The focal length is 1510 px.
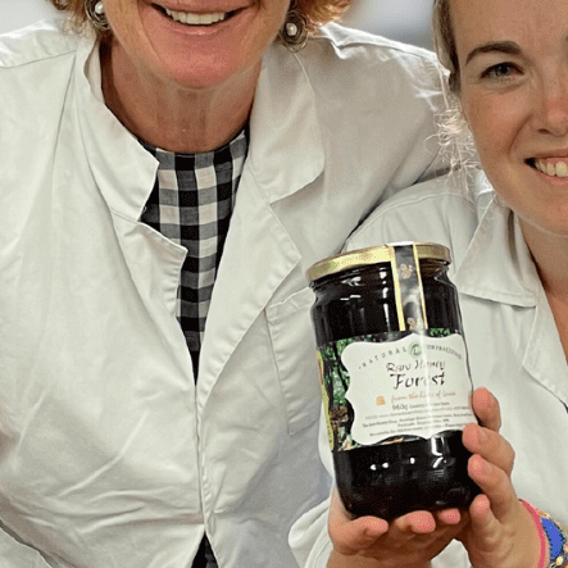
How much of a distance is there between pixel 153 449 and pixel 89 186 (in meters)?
0.30

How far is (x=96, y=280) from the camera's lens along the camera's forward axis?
1692 millimetres

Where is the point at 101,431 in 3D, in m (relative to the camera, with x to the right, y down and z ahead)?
(-0.20, 0.16, 1.69)

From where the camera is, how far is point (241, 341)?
67.2 inches

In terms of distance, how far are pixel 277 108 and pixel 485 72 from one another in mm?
355

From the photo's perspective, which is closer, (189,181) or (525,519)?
(525,519)

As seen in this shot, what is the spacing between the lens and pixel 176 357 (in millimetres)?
1688

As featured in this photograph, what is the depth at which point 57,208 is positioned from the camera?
1683mm

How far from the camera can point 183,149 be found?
1.75 meters

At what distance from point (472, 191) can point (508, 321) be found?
7.3 inches

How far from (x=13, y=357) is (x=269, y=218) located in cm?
32

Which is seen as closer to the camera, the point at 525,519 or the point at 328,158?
the point at 525,519

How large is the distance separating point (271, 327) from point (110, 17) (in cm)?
38

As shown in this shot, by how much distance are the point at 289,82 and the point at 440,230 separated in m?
0.31

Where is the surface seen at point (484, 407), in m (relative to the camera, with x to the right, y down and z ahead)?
(0.15, 0.09, 1.12)

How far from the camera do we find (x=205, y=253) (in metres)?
1.73

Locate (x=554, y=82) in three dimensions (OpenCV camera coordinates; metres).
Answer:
(0.25, -0.19, 1.41)

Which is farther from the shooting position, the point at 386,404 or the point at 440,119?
the point at 440,119

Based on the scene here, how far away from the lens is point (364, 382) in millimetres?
1051

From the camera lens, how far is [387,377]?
1.05 meters

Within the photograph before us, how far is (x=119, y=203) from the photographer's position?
1684 mm
